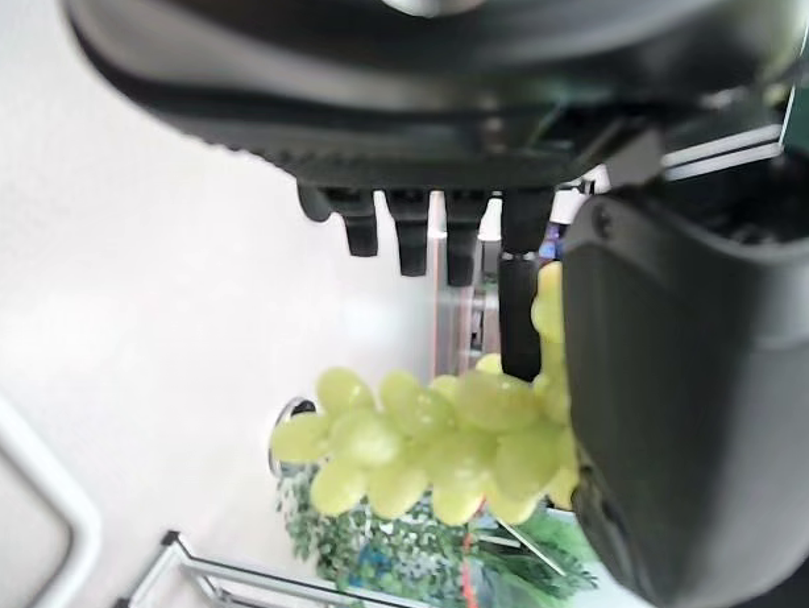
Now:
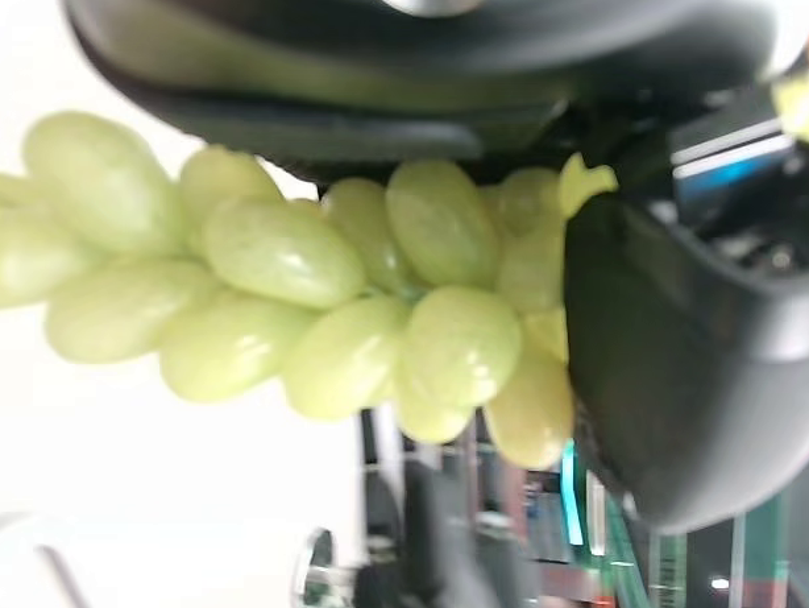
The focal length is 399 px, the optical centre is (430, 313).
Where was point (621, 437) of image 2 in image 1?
on the gripper
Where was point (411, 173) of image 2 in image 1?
moved
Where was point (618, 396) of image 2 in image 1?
on the gripper
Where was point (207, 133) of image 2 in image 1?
on the gripper
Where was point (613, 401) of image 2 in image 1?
on the gripper
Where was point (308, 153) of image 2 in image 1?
on the gripper
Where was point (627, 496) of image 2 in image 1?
on the gripper
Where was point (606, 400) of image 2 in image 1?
on the gripper
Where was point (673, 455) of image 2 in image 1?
on the gripper
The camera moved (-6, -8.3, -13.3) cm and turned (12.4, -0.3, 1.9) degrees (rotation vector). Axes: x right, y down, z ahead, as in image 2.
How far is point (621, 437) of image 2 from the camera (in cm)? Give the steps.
Same point in image 1: it moves with the camera, so can't triangulate
Depth by eye ~ 7.0 cm
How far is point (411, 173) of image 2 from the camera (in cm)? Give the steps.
Same point in image 1: it moved, so can't triangulate
Depth by eye ~ 7.5 cm
